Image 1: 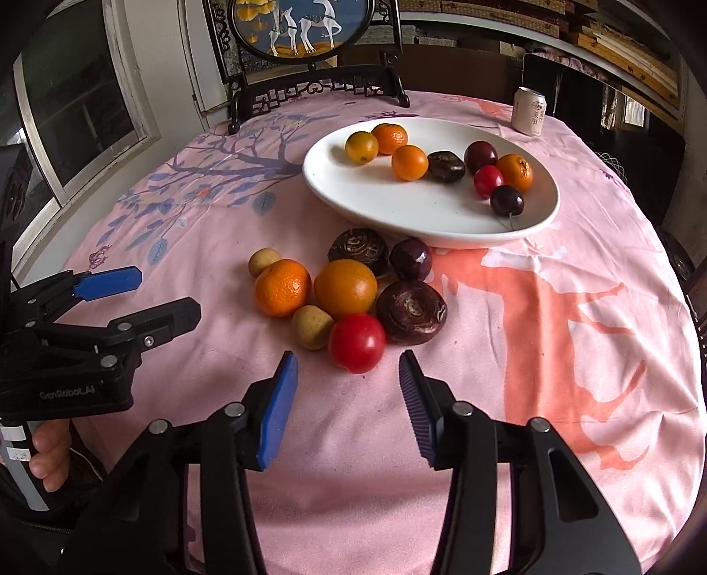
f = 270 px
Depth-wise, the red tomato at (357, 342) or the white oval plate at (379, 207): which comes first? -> red tomato
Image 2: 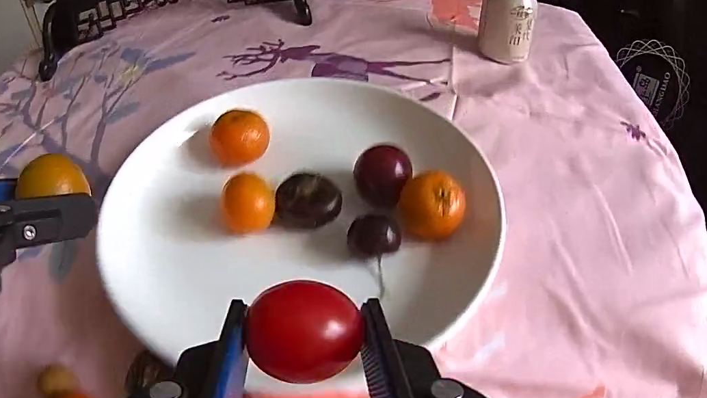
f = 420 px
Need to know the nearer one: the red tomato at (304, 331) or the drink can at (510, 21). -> red tomato
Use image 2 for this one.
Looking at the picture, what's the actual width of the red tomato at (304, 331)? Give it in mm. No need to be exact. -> 31
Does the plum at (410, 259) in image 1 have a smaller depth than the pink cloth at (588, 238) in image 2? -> yes
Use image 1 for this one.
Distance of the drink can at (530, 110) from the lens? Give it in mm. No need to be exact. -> 326
